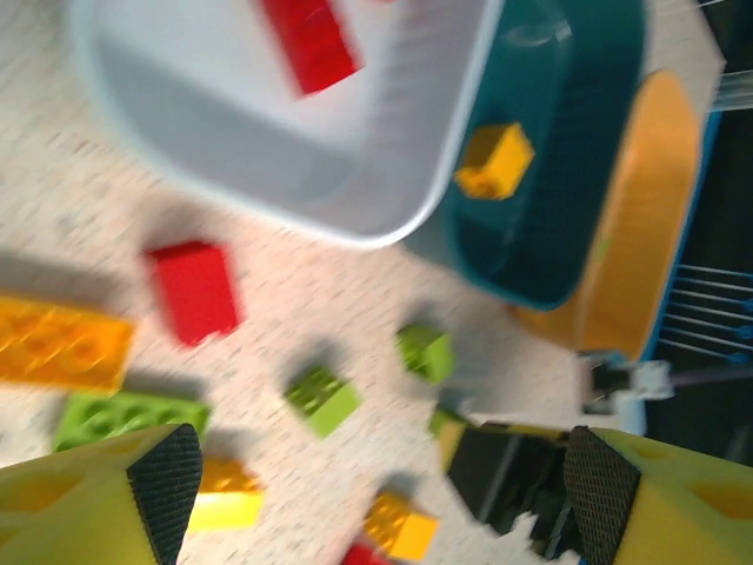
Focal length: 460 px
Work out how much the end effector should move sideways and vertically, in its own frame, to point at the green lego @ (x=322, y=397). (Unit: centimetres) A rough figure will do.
Shift 3 centimetres left and 10 centimetres down.

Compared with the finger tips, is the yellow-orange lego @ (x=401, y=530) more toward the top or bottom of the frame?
The yellow-orange lego @ (x=401, y=530) is closer to the bottom edge than the finger tips.

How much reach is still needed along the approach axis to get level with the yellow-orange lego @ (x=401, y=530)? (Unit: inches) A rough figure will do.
5 inches.

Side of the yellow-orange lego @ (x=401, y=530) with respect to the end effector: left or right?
Right.

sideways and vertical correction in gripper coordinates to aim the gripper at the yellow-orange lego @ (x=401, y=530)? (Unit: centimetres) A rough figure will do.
Right 1 centimetre, down 22 centimetres.

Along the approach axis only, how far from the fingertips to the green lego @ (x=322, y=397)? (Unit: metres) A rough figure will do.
0.13 metres.

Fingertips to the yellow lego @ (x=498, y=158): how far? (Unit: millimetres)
250 millimetres.

